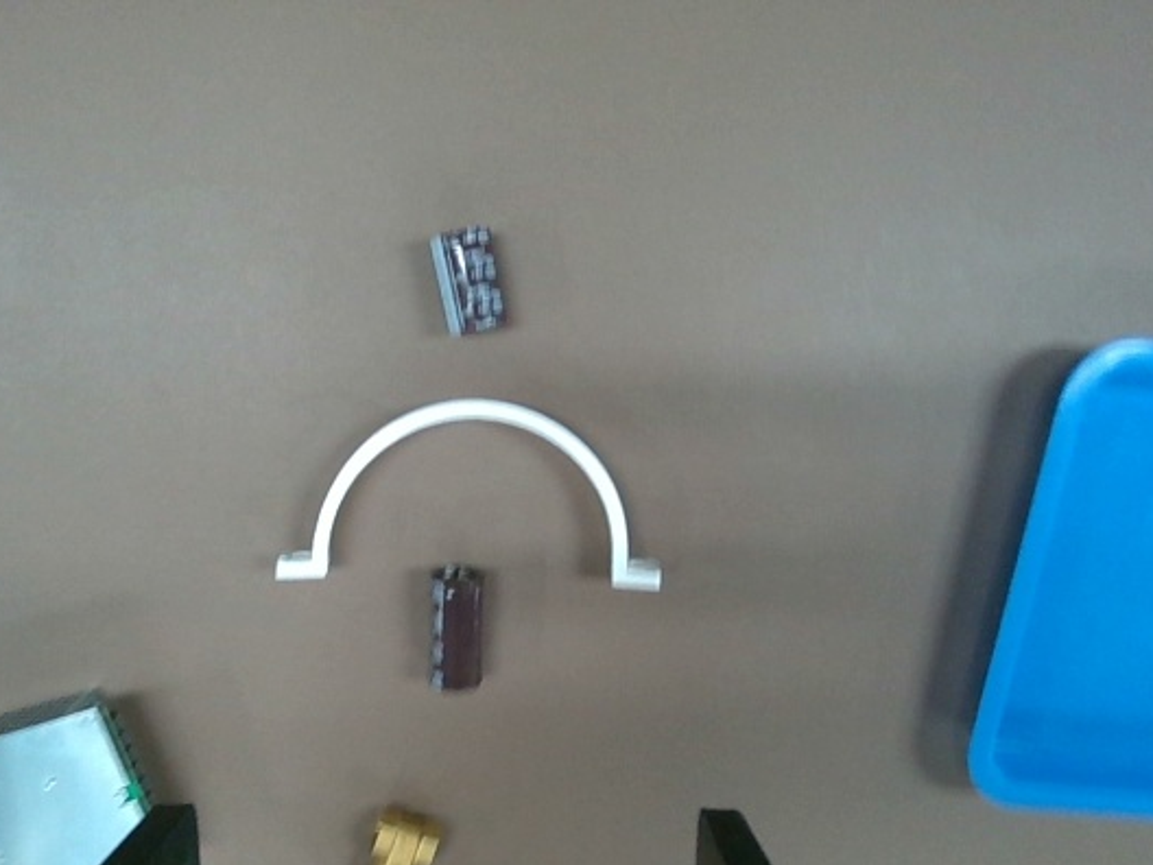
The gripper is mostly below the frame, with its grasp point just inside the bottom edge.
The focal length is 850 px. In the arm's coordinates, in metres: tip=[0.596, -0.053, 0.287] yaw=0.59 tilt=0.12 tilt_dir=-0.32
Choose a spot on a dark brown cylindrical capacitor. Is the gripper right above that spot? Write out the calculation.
Dark brown cylindrical capacitor: pixel (457, 584)
Where the gripper would land: (439, 548)
Offset right in the image ~ 0.009 m
Offset up in the image ~ -0.014 m
Image right, in the arm's axes = (cos(yaw), sin(yaw)) = (cos(0.59), sin(0.59)) = (0.831, 0.556)
Image up, in the arm's axes = (-sin(yaw), cos(yaw)) = (-0.556, 0.831)
Move = offset right * image right + offset up * image up = 0.009 * (0.831, 0.556) + (-0.014) * (-0.556, 0.831) = (0.015, -0.007) m
New position = tip + move = (0.596, -0.053) + (0.015, -0.007) = (0.611, -0.060) m
Length of the move = sqrt(0.015**2 + (-0.007)**2) = 0.017 m
Lined up (within 0.02 m)? 0.017 < 0.02, so yes
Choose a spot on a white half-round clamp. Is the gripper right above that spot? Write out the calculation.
White half-round clamp: pixel (632, 573)
Where the gripper would land: (439, 548)
Offset right in the image ~ 0.100 m
Offset up in the image ~ -0.011 m
Image right, in the arm's axes = (cos(yaw), sin(yaw)) = (cos(0.59), sin(0.59)) = (0.831, 0.556)
Image up, in the arm's axes = (-sin(yaw), cos(yaw)) = (-0.556, 0.831)
Move = offset right * image right + offset up * image up = 0.100 * (0.831, 0.556) + (-0.011) * (-0.556, 0.831) = (0.089, 0.046) m
New position = tip + move = (0.596, -0.053) + (0.089, 0.046) = (0.685, -0.007) m
Length of the move = sqrt(0.089**2 + 0.046**2) = 0.100 m
Lined up (within 0.02 m)? 0.100 >= 0.02, so no
